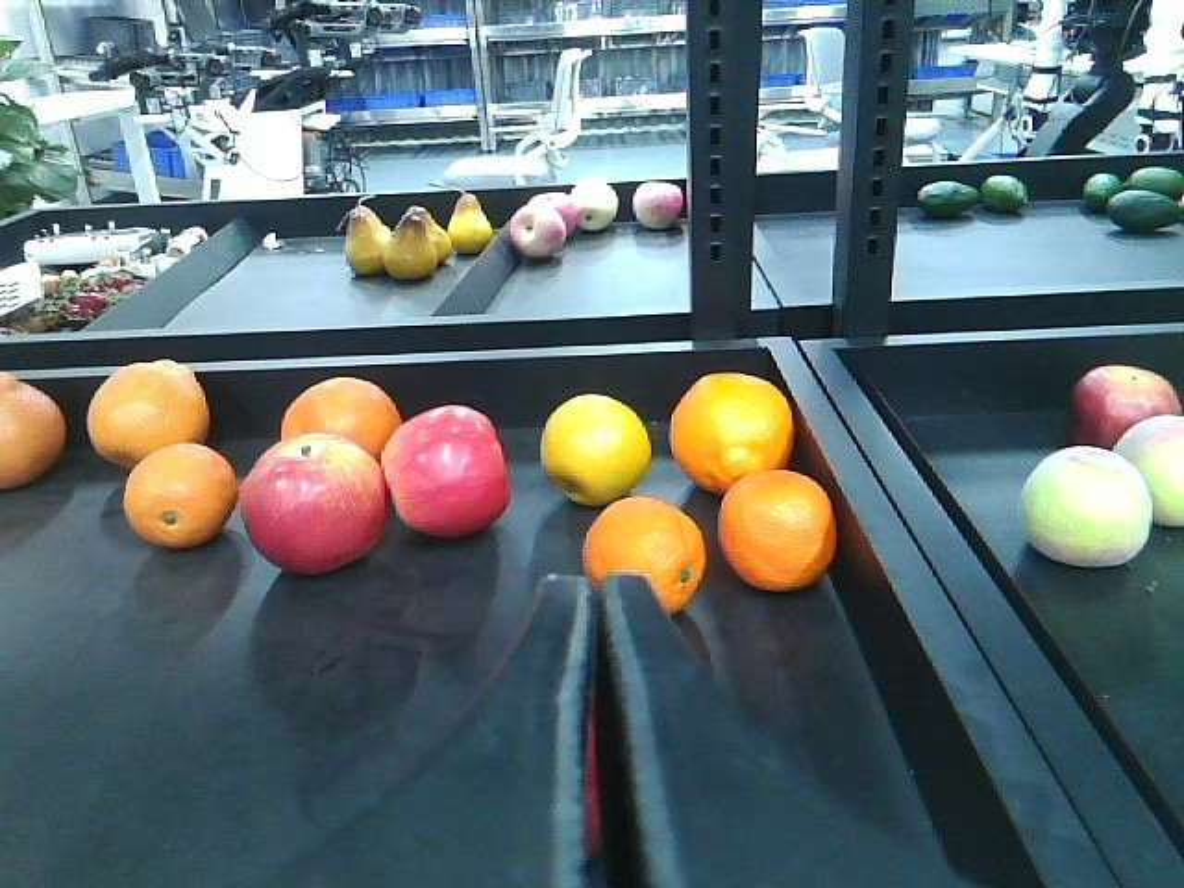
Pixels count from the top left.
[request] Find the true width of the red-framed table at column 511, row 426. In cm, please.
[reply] red-framed table not visible
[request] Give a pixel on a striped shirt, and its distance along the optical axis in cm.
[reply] not in frame
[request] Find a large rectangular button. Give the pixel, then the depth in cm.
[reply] large rectangular button not found
